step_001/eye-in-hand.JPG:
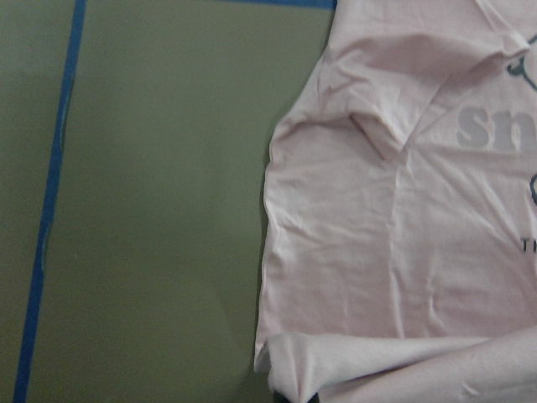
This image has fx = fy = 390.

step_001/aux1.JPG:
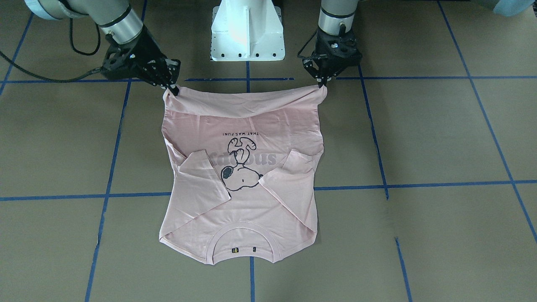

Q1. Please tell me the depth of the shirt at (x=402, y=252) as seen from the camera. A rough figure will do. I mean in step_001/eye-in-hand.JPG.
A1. Estimated at 29 cm.

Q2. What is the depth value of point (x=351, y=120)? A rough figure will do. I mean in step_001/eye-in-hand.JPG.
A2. Looks like 31 cm.

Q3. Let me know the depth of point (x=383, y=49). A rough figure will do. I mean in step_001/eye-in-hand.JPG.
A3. Maybe 31 cm.

